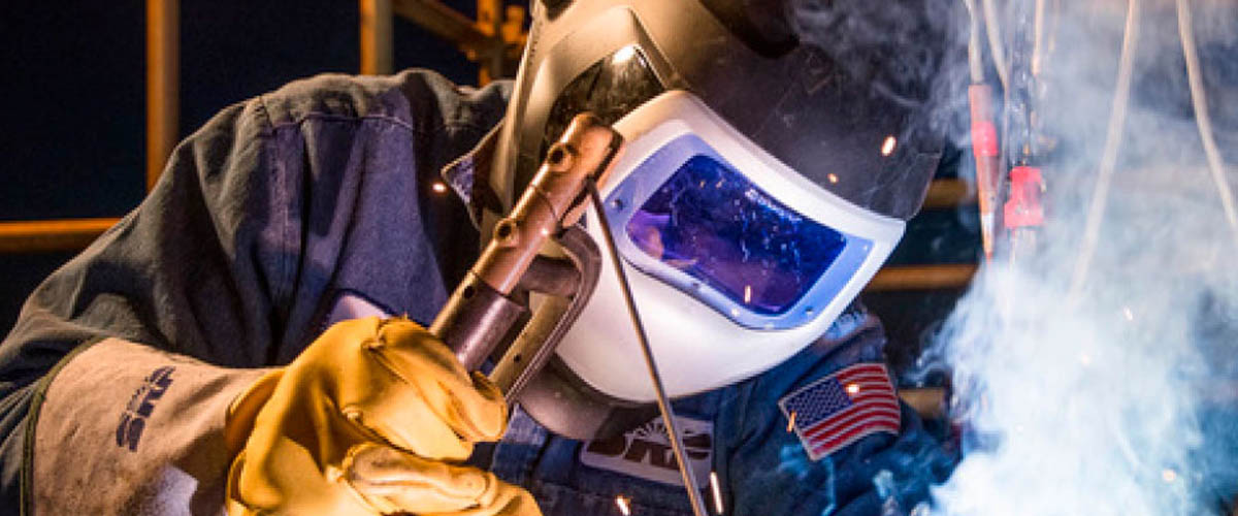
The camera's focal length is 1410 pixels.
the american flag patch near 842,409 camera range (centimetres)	98.9
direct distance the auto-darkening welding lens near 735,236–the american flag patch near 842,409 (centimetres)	21.4
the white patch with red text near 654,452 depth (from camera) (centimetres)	98.0
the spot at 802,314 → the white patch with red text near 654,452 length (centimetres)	18.5
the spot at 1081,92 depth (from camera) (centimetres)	112.0
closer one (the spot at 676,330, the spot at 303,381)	spot at 303,381
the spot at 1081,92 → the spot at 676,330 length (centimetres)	47.3
